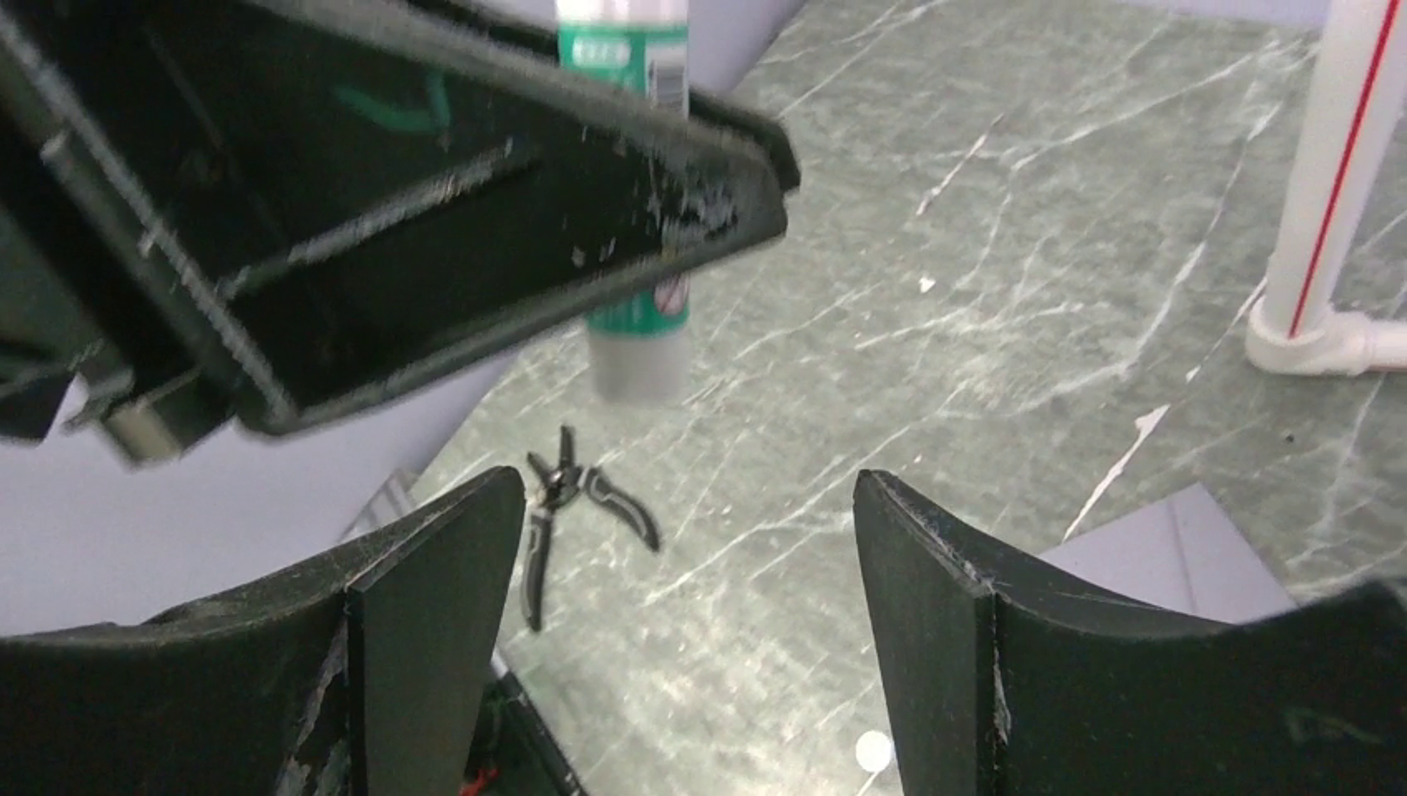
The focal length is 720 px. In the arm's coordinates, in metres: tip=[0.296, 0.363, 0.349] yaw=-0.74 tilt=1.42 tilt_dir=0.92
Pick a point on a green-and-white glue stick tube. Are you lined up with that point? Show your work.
Green-and-white glue stick tube: pixel (623, 37)
Where the gripper would land, going straight down: (688, 484)
Offset right in the picture: about 0.032 m, after correcting for the viewing angle (in raw pixels, the point is left of the landing spot)
Offset up in the picture: about 0.033 m
Picture right, in the arm's axes = (cos(yaw), sin(yaw)) = (cos(-0.74), sin(-0.74)) = (0.738, -0.674)
Picture up, in the arm's axes = (-sin(yaw), cos(yaw)) = (0.674, 0.738)
Move = offset right * picture right + offset up * picture up = 0.032 * (0.738, -0.674) + 0.033 * (0.674, 0.738) = (0.046, 0.003) m
Target = tip + move = (0.296, 0.363) + (0.046, 0.003) = (0.342, 0.366) m
Length of the move = sqrt(0.046^2 + 0.003^2) = 0.046 m
Lined up (within 0.02 m)? 0.046 >= 0.02, so no
